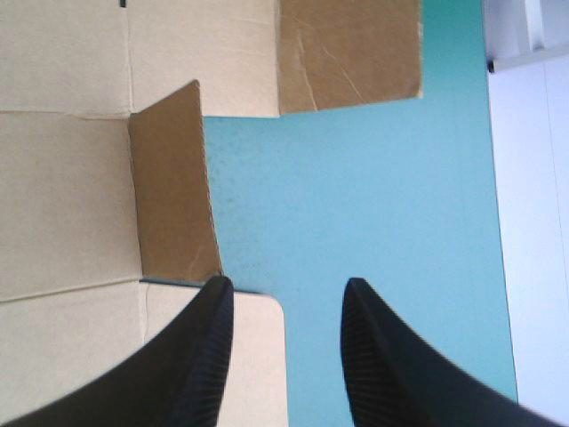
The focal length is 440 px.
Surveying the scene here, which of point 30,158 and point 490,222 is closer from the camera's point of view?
point 30,158

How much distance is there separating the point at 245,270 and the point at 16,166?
150mm

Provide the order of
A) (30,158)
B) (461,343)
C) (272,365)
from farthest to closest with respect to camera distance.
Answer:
1. (461,343)
2. (272,365)
3. (30,158)

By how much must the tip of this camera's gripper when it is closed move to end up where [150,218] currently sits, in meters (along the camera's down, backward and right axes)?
(-0.018, -0.123, -0.076)

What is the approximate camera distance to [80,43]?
0.785ft

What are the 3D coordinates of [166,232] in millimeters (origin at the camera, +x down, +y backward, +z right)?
(21, -231, -61)

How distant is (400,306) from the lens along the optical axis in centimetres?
38.3

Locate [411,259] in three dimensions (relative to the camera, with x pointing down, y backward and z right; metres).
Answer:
(0.058, -0.387, 0.112)

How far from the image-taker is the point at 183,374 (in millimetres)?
73

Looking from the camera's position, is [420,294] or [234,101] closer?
[234,101]

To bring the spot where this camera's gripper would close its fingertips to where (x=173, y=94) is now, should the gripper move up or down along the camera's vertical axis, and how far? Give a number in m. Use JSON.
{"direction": "up", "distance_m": 0.079}

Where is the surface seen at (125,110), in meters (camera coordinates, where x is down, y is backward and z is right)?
(-0.047, -0.255, -0.091)

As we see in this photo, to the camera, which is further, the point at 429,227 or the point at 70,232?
the point at 429,227

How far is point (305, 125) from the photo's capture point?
32.4 cm

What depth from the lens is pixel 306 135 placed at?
12.77 inches

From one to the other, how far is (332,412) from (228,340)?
0.279 m

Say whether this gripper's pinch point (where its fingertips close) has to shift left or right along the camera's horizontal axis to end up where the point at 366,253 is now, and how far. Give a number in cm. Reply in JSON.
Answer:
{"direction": "right", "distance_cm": 6.7}

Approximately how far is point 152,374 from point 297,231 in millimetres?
253

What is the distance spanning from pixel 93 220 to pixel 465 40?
1.169ft

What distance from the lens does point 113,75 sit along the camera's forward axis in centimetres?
25.0

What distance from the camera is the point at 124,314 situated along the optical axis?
261mm

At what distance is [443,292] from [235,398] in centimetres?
21.7

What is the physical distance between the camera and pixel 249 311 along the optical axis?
0.306 m

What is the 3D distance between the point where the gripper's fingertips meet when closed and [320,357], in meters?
0.239

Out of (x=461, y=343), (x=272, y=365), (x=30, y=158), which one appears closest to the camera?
(x=30, y=158)

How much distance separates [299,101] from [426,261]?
19.3cm

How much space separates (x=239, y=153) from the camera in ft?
0.974
